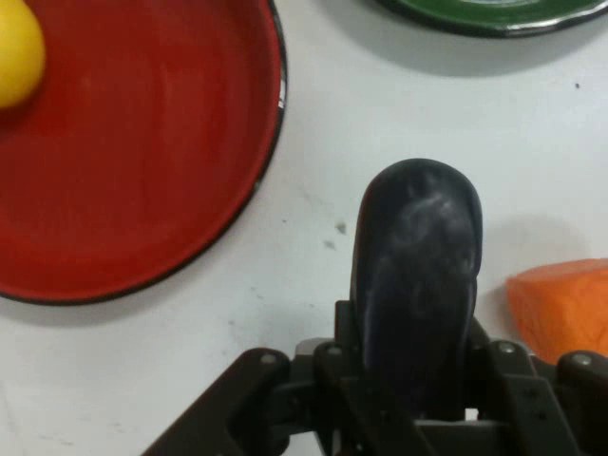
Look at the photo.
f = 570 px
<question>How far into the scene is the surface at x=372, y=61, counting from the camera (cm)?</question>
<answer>33.4 cm</answer>
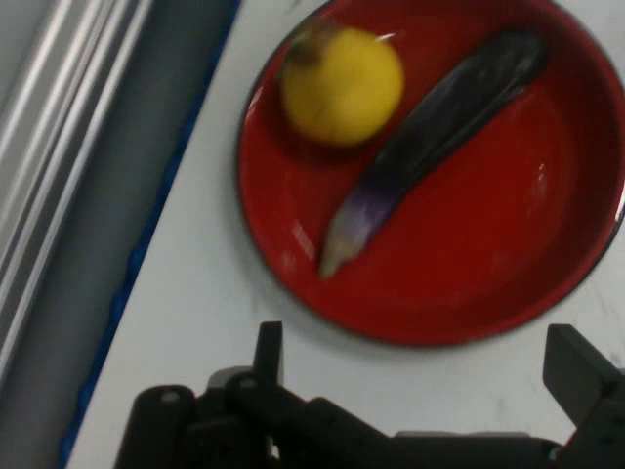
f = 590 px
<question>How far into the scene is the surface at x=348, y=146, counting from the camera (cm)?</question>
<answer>38.9 cm</answer>
